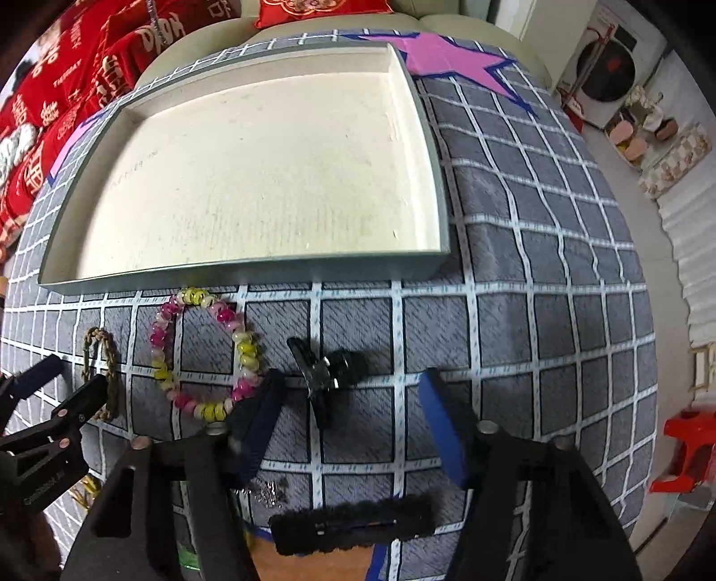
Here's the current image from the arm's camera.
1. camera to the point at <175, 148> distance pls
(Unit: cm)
~16.4 cm.
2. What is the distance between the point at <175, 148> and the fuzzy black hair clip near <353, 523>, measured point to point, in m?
~0.283 m.
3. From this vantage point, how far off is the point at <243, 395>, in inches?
~4.7 in.
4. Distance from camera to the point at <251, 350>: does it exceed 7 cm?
Yes.
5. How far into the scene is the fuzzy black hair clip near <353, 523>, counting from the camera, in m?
~0.103 m.
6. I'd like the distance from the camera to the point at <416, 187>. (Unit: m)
~0.141 m.
